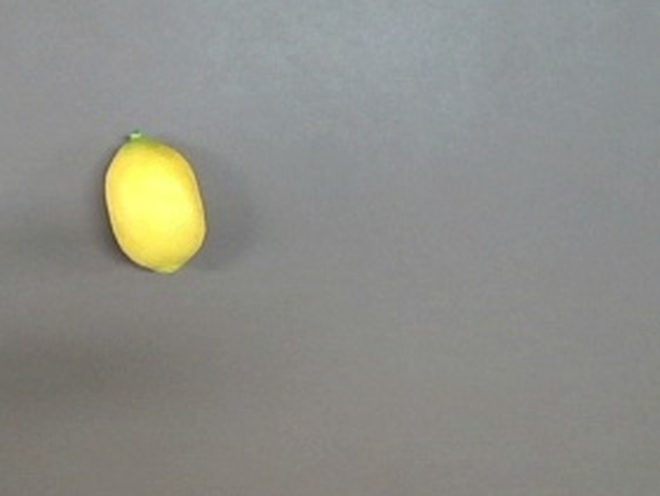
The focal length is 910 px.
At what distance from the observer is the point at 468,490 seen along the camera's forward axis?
0.670 metres

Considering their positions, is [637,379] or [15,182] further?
[637,379]

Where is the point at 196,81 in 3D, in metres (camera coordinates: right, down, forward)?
(-0.090, -0.111, 0.598)

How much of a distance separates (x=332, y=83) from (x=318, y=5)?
0.052 m

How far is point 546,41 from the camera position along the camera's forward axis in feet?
2.052

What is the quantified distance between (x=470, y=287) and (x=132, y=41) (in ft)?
0.936

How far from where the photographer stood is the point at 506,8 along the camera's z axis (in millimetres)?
618

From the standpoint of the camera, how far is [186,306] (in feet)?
2.042

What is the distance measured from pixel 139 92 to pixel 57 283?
142 millimetres

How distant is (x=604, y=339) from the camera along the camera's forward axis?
665mm

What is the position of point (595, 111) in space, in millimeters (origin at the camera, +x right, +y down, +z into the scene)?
(176, -92, 638)

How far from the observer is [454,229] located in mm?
638

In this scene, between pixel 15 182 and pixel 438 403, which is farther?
pixel 438 403

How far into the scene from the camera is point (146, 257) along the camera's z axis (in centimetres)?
57.5

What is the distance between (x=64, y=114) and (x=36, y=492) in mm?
269

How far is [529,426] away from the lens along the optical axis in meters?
0.668

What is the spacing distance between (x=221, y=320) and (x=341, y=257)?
93 millimetres

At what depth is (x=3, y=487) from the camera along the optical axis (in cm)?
62.5

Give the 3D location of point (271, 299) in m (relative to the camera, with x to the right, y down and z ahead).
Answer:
(-0.042, 0.035, 0.629)

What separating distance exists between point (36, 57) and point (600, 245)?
40.4 cm
